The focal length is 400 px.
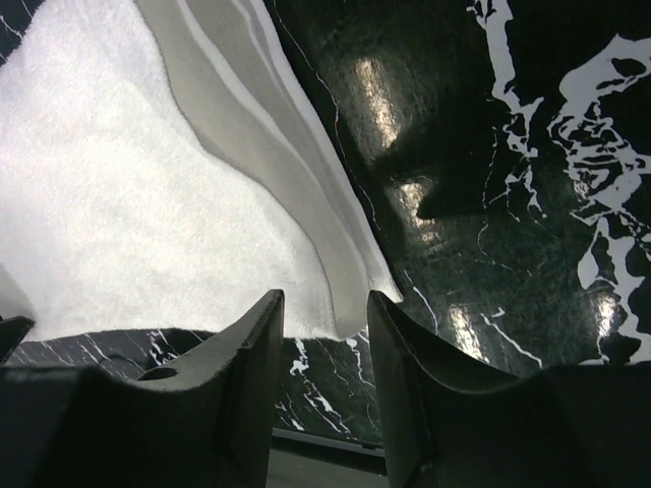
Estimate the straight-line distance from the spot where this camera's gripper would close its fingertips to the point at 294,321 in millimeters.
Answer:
67

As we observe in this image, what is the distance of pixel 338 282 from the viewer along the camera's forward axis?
0.621 ft

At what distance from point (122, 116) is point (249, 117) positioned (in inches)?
2.75

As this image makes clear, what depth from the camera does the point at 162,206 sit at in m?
0.21

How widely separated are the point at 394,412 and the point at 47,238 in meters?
0.29

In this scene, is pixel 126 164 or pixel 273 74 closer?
pixel 273 74

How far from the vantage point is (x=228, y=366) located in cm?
7.9

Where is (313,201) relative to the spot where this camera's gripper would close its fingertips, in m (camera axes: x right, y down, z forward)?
(-0.005, -0.040, 0.025)

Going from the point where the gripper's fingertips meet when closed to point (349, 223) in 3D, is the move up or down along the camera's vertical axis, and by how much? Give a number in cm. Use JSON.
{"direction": "up", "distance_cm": 3.0}

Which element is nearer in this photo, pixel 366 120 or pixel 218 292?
pixel 366 120

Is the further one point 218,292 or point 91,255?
point 91,255

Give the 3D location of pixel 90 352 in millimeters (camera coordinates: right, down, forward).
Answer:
(-273, 118, 450)

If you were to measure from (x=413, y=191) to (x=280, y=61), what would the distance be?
2.76 inches

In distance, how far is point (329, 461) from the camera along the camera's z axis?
33.4cm

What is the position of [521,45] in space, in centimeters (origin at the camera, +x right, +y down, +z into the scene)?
(5.5, -5.9, 11.4)

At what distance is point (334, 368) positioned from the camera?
0.25 meters

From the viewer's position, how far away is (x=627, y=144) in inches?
4.58

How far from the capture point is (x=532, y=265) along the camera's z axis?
152 mm

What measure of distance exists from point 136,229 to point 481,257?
0.19 m

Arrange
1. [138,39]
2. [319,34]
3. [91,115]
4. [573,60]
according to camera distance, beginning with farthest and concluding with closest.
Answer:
[91,115] → [138,39] → [319,34] → [573,60]

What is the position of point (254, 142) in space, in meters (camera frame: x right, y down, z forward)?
(-0.032, -0.045, 0.168)

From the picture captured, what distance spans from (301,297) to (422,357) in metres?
0.12

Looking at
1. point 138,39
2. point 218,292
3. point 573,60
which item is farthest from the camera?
point 218,292

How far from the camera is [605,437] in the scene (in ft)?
0.10

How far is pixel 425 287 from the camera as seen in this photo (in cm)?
18.1

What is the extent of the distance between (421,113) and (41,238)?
0.943 ft

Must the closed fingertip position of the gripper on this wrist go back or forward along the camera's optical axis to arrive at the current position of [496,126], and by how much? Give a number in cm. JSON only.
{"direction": "back", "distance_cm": 2.0}
